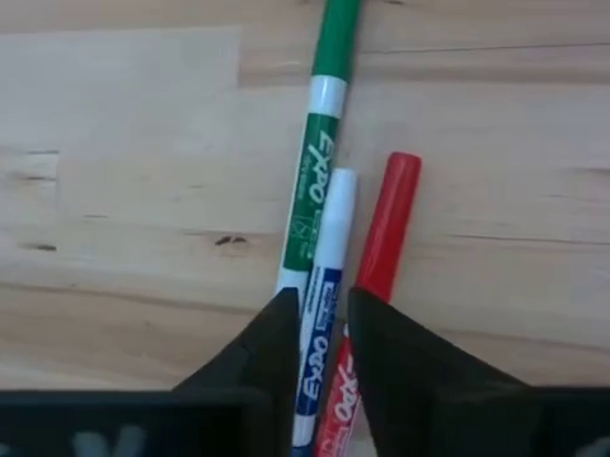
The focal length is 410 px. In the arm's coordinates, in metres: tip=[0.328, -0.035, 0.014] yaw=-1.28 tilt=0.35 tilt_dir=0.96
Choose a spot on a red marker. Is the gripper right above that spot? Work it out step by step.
Red marker: pixel (397, 194)
Where the gripper would land: (332, 285)
Error right in the image ≈ 0.019 m
Error up in the image ≈ 0.028 m
Image right, in the arm's axes = (cos(yaw), sin(yaw)) = (cos(-1.28), sin(-1.28)) = (0.287, -0.958)
Image up, in the arm's axes = (-sin(yaw), cos(yaw)) = (0.958, 0.287)
Move = error right × image right + error up × image up = 0.019 × (0.287, -0.958) + 0.028 × (0.958, 0.287) = (0.032, -0.010) m
Target = tip + move = (0.328, -0.035) + (0.032, -0.010) = (0.360, -0.045) m
Length of the move = √(0.032² + (-0.010)²) = 0.034 m
Lined up (within 0.02 m)? 0.034 ≥ 0.02, so no
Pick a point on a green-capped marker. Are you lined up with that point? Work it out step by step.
Green-capped marker: pixel (337, 36)
Where the gripper would land: (332, 285)
Error right in the image ≈ 0.000 m
Error up in the image ≈ 0.076 m
Image right, in the arm's axes = (cos(yaw), sin(yaw)) = (cos(-1.28), sin(-1.28)) = (0.287, -0.958)
Image up, in the arm's axes = (-sin(yaw), cos(yaw)) = (0.958, 0.287)
Move = error right × image right + error up × image up = 0.000 × (0.287, -0.958) + 0.076 × (0.958, 0.287) = (0.073, 0.022) m
Target = tip + move = (0.328, -0.035) + (0.073, 0.022) = (0.401, -0.013) m
Length of the move = √(0.073² + 0.022²) = 0.076 m
Lined up (within 0.02 m)? 0.076 ≥ 0.02, so no
